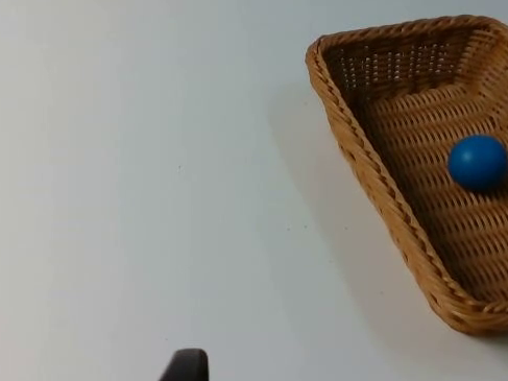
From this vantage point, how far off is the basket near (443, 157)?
About 0.550 m.
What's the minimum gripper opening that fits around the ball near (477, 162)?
Approximately 0.044 m.
